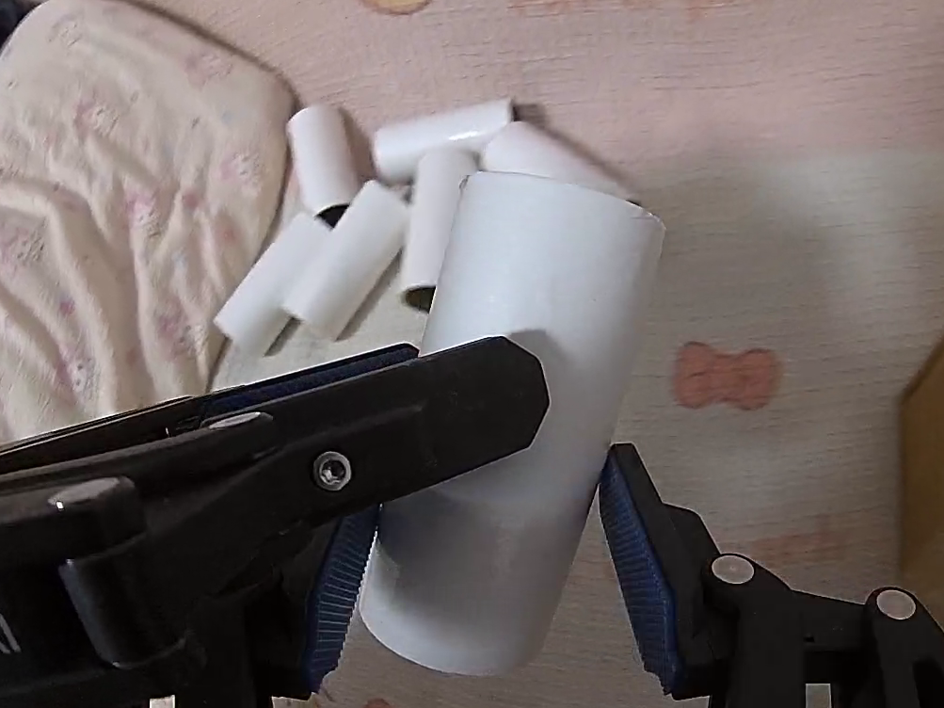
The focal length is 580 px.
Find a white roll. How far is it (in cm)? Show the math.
Pixel: (363, 242)
Endpoints: (307, 324), (397, 195)
Apparent size = √((397 - 307)² + (324 - 195)²) = 157 px
Actual size ≈ 10.4 cm
Depth = focal length × actual size / apparent size = 580 × 10.4 / 157 = 38.4 cm
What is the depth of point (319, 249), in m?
0.37
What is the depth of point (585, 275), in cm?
10.5
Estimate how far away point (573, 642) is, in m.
0.25
